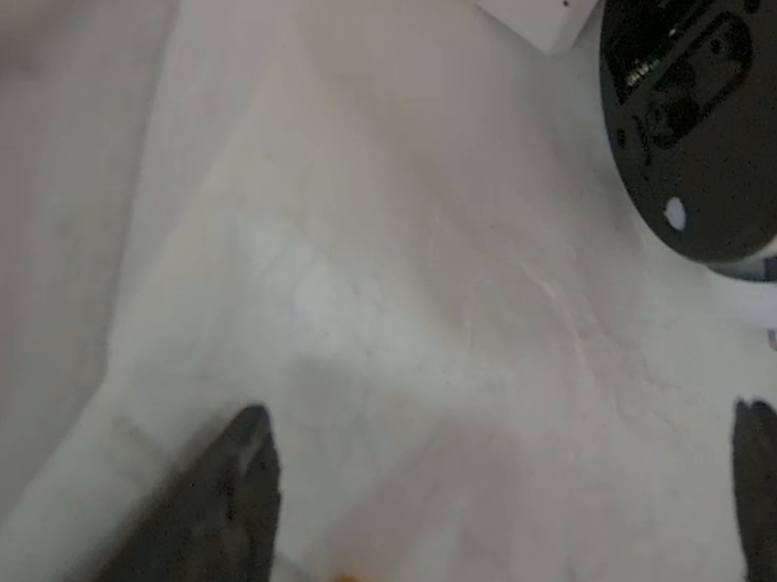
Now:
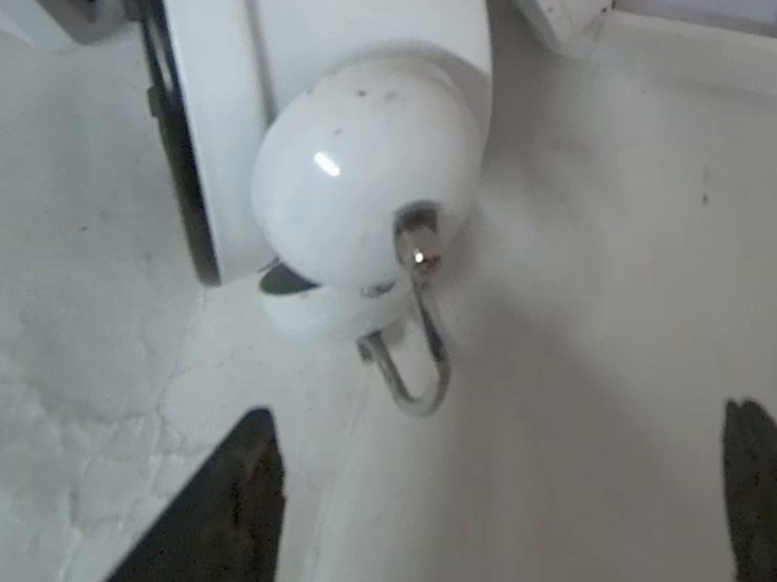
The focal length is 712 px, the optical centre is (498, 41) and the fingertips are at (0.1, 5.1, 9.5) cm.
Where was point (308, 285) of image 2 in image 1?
out of view
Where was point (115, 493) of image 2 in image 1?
[632, 402]
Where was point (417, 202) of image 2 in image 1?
out of view
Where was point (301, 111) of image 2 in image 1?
out of view
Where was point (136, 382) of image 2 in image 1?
[625, 321]
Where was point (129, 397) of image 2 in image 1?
[624, 331]
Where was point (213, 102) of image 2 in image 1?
out of view
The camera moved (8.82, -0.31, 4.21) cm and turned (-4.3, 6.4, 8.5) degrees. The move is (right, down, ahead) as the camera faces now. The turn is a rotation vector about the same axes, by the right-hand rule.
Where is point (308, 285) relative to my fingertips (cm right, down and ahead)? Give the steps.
Same point in image 1: out of view, so can't triangulate
Depth by eye ≈ 12.2 cm
Right of the camera ≈ -3.3 cm
Down from the camera ≈ 3.9 cm
From the fingertips = (right, down, depth) − fingertips = (-3.3, 3.9, 12.2) − (0.1, 5.1, 9.5) = (-3.4, -1.2, 2.7) cm
Is that point where the fingertips would close? no
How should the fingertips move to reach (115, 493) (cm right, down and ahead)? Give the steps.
Same point in image 1: (632, 402)
Lens distortion: small
Corrected for the turn = (632, 402) rotated by (4.3, -6.4, -8.5) degrees = (593, 315)
Disparity in x = 593 − 115 = 478 px
Pixels from centre = 593 − 498 = 95 px
Depth = (focal length × move right − pixels from centre × move ahead) ÷ disparity = (712 × 8.82 − 95 × 4.21) ÷ 478 = (6279.84 − 399.95) ÷ 478 = 5879.89 ÷ 478 = 12.3 cm
Right of the camera ≈ -6.6 cm
Down from the camera ≈ 7.3 cm
From the fingertips = (right, down, depth) − fingertips = (-6.6, 7.3, 12.3) − (0.1, 5.1, 9.5) = (-6.7, 2.2, 2.8) cm
Is that point where the fingertips would close? no
